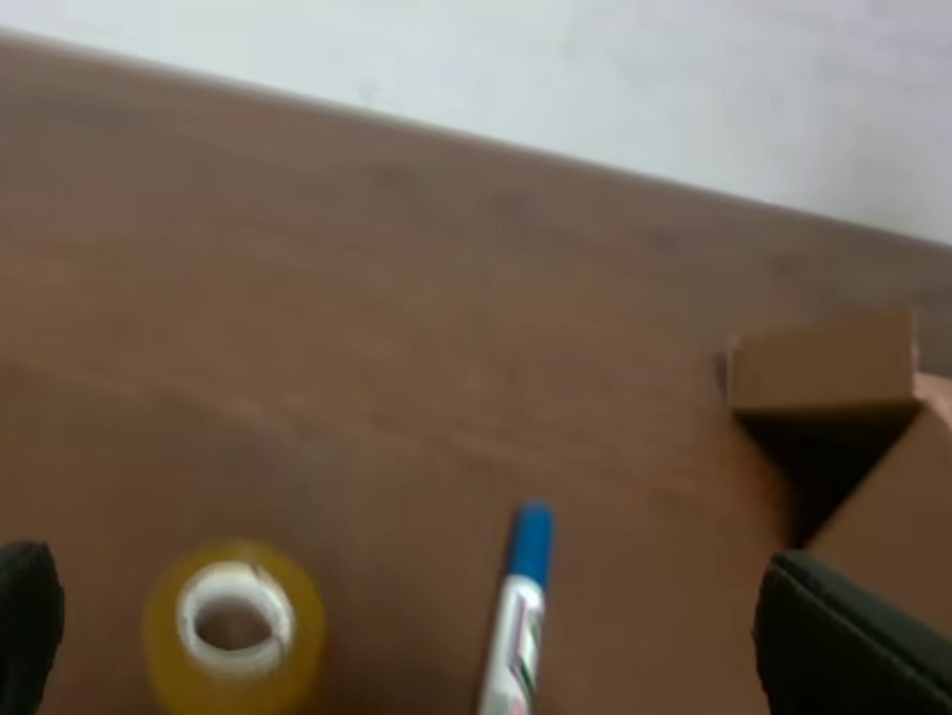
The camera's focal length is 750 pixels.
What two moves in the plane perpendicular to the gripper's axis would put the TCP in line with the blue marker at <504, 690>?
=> right: 1.3 inches, down: 5.1 inches
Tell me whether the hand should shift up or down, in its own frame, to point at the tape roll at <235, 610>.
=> down
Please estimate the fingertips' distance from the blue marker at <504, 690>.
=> 6.3 inches
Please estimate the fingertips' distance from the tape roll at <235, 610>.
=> 6.8 inches
